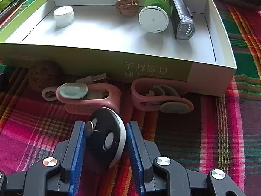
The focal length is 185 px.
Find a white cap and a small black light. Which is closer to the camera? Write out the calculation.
White cap: pixel (63, 15), depth ~ 22.5 cm
Small black light: pixel (181, 20), depth ~ 16.9 cm
Depths: 16.9 < 22.5
Answer: small black light
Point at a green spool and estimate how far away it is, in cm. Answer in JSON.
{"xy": [154, 14], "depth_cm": 18.3}
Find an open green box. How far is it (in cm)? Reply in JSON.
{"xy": [93, 59], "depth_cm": 14.6}
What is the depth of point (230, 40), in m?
0.181
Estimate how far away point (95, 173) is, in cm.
11.4
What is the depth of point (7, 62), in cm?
19.5
